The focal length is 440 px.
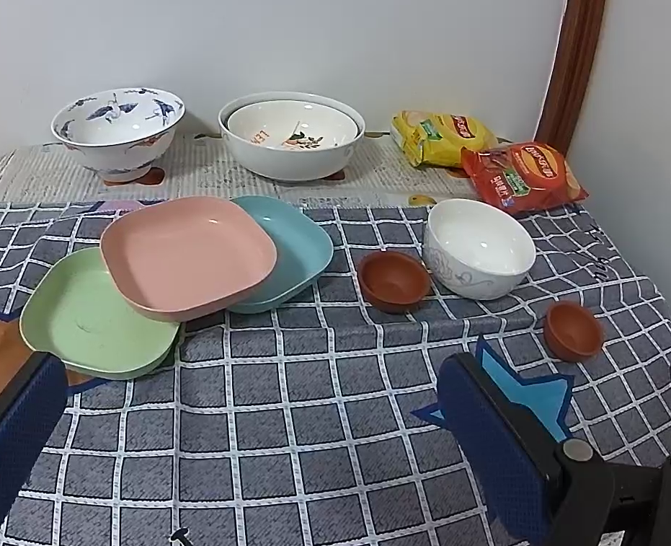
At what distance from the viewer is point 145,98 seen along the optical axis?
559 mm

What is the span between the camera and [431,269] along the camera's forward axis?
445mm

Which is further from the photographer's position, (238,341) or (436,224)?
(436,224)

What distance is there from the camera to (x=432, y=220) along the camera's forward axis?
45.2cm

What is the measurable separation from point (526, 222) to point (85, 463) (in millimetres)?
578

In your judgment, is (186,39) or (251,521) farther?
(186,39)

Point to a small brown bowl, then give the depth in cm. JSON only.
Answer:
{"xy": [394, 280], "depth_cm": 44.0}

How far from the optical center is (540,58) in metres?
0.704

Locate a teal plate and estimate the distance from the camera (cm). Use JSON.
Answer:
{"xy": [292, 244], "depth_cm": 46.6}

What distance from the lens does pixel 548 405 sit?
361mm

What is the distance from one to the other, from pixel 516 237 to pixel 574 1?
52.6 centimetres

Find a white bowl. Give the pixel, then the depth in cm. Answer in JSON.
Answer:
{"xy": [477, 244], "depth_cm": 48.0}

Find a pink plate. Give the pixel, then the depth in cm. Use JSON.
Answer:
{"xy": [189, 260], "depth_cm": 39.0}

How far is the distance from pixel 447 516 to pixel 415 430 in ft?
0.248

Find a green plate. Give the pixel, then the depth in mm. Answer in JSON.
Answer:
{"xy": [89, 319], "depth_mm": 353}

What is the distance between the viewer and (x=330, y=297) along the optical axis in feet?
1.403

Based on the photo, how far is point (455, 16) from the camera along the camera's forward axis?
620 millimetres

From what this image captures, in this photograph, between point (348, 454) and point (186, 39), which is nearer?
point (348, 454)

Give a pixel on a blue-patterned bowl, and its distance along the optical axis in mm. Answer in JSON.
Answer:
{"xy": [117, 128], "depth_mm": 561}

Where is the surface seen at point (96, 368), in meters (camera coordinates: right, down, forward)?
(-0.180, 0.078, 0.302)

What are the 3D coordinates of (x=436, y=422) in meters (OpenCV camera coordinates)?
(0.084, 0.120, 0.340)

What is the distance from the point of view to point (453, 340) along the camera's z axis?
1.311 feet

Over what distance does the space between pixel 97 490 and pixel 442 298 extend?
1.172 feet
